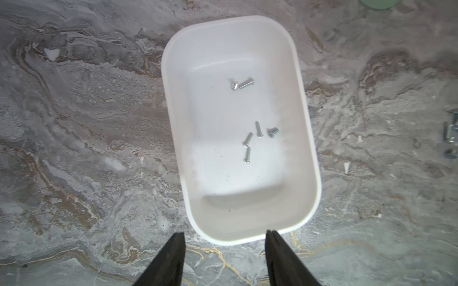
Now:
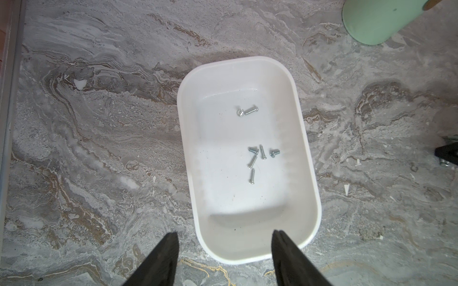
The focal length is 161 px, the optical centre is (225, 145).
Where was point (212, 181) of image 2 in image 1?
[205, 161]
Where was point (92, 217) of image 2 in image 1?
[76, 200]
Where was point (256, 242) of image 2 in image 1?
[251, 222]
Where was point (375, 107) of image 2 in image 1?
[380, 80]
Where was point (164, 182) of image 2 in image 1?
[153, 163]
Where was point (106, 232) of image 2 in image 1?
[92, 216]
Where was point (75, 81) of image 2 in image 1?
[46, 50]
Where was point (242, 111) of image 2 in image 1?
[237, 84]
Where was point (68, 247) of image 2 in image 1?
[52, 232]
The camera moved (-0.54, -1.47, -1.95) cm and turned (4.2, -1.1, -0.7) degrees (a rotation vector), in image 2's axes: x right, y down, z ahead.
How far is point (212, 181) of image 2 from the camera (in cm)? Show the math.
In image 1: (205, 161)
Lens distortion: small
With the camera's turn undone = (205, 161) rotated by (-4.2, 1.1, 0.7) degrees = (208, 173)
Shift in y = 173 − 181 = -8 px, too small to triangulate
Depth ≈ 25.9 cm
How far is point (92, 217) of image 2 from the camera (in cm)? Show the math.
In image 1: (76, 200)
Lens distortion: small, but non-square pixels can throw off triangulation
Depth ≈ 24.9 cm
